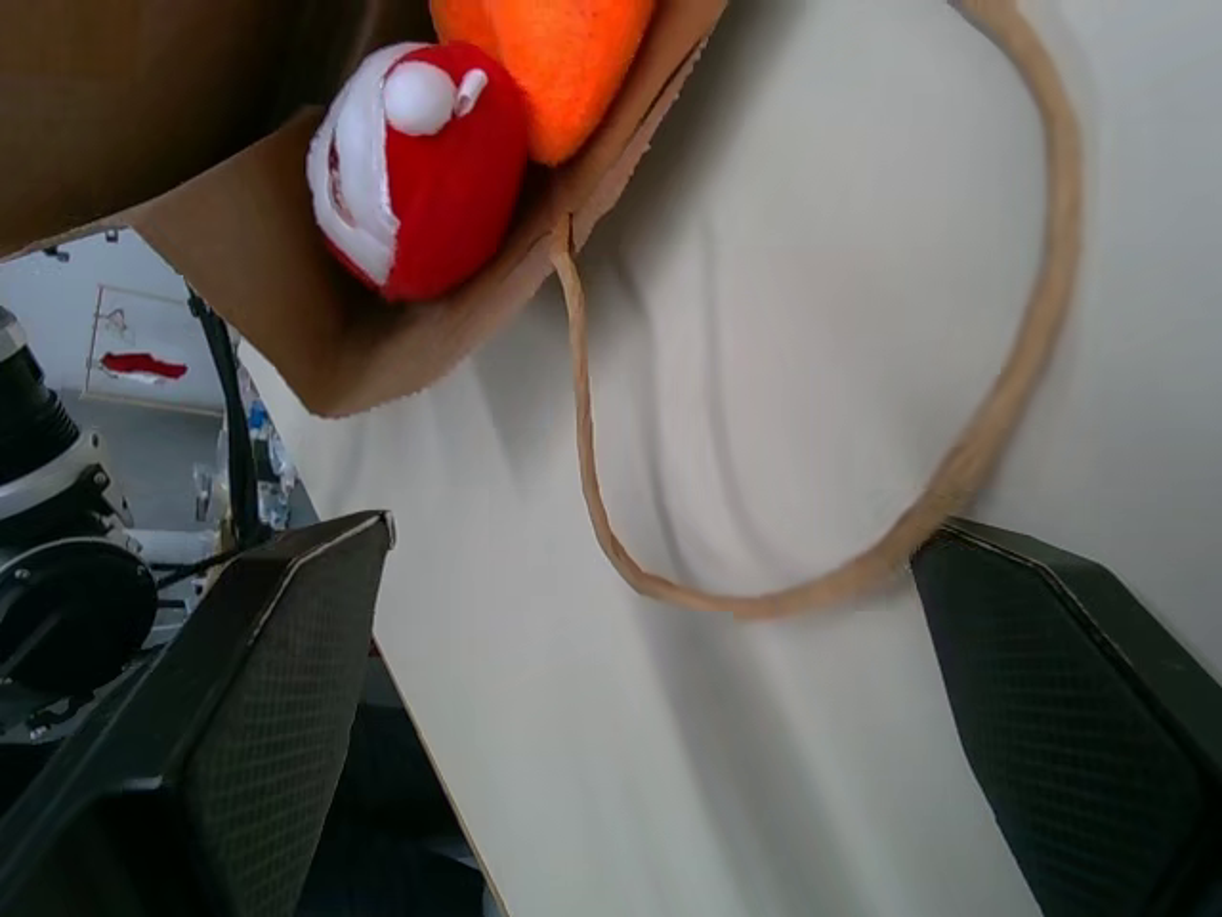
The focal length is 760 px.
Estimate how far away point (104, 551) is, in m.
0.32
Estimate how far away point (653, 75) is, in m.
0.14
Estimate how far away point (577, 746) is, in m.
0.16
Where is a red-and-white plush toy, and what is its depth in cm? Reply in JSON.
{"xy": [417, 151], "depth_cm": 14.2}
